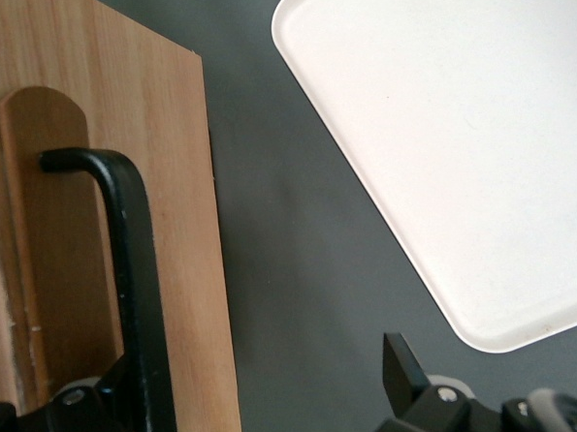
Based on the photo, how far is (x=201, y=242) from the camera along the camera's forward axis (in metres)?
0.23

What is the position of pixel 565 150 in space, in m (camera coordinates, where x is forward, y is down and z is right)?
(0.296, -0.053, 0.224)

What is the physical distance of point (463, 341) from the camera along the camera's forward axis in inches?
13.53

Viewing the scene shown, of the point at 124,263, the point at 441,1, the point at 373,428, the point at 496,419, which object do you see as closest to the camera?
the point at 496,419

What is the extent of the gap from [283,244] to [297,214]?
0.04m

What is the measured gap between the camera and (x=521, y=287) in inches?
12.58

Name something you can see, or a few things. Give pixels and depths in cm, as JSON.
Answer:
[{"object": "black handle", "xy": [136, 270], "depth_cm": 11.8}]

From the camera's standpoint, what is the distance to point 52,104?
0.14 meters

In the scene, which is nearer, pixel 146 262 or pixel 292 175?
pixel 146 262

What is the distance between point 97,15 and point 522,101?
1.021ft

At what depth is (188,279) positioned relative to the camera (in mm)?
217

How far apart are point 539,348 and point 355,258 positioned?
177mm

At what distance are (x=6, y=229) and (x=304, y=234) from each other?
28.6 centimetres

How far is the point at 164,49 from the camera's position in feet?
0.73

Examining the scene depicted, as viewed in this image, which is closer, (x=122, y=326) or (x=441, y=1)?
(x=122, y=326)

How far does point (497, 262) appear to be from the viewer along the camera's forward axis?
1.061 ft

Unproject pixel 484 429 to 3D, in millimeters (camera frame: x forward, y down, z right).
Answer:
(90, 52, 48)

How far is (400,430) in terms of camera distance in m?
0.08
